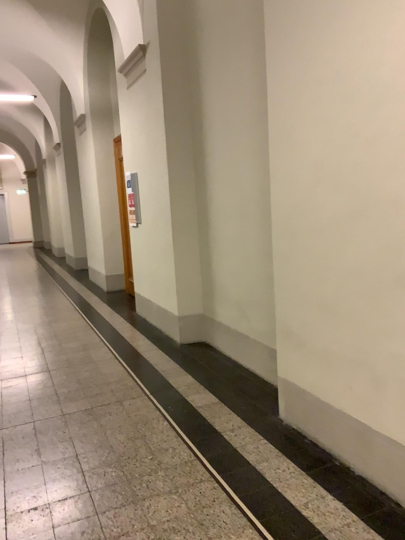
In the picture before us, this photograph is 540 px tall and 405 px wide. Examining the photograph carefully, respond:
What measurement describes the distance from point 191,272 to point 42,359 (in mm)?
1653

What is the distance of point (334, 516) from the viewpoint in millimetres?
2082

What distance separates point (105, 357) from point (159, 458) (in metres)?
1.92

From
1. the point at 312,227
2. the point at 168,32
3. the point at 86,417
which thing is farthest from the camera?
the point at 168,32

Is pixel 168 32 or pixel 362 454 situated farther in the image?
pixel 168 32

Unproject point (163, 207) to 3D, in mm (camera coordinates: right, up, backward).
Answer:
(-398, 640, -4747)

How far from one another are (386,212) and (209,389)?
6.85 ft

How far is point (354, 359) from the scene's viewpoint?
2323mm

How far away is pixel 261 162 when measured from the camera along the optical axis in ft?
11.3

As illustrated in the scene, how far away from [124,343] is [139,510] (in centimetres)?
270

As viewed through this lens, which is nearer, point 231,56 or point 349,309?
point 349,309

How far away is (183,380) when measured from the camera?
3.76m

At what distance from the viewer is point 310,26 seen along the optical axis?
7.63ft

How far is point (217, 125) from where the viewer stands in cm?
403

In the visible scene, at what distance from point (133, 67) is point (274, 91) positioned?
272 centimetres

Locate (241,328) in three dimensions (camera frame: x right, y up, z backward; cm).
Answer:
(34, -51, -400)

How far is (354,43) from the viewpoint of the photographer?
2072 mm

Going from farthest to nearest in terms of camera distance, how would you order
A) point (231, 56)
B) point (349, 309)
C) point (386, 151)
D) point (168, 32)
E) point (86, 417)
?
point (168, 32)
point (231, 56)
point (86, 417)
point (349, 309)
point (386, 151)

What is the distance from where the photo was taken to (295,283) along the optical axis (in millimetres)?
2741

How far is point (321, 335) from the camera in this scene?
2.56 metres

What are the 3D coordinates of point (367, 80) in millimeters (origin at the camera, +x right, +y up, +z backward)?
(724, 834, -2018)

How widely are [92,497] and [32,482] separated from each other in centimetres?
39

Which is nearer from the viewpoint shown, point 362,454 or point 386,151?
point 386,151
